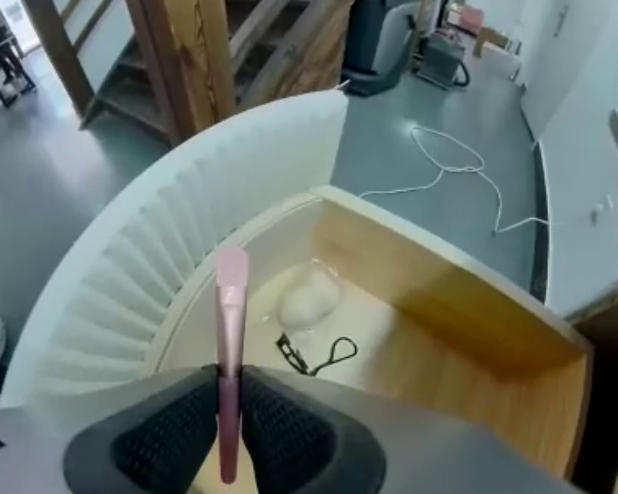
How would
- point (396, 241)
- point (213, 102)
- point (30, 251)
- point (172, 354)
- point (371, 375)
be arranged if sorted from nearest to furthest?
point (172, 354)
point (396, 241)
point (371, 375)
point (213, 102)
point (30, 251)

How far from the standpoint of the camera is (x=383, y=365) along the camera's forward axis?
23.9 centimetres

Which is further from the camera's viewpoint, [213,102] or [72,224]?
[72,224]

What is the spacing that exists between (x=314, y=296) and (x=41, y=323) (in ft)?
0.75

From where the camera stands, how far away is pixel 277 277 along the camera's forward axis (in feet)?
0.79

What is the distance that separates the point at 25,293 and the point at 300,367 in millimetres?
1300

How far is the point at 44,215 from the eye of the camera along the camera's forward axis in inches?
32.24

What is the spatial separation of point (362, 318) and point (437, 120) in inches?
70.07

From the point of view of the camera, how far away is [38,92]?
1.43m

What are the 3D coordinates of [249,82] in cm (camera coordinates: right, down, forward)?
(-20.1, -65.4, 85.8)

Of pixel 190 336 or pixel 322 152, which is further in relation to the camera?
pixel 322 152

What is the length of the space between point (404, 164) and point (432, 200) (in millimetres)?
239

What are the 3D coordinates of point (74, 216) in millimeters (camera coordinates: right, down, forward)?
(-1119, -157, 847)

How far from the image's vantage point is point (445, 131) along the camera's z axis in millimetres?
1490

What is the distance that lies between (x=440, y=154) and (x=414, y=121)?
1.021 ft

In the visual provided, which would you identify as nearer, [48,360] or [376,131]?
[48,360]

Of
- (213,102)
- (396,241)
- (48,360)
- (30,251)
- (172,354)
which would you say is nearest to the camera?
(48,360)

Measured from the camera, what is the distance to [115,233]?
0.08 meters

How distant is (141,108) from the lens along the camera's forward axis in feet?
3.38

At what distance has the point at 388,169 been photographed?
1191mm

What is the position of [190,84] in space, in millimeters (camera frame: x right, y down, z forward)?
(-236, -362, 439)

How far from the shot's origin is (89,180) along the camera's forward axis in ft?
3.13

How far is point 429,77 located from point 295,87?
1.51m
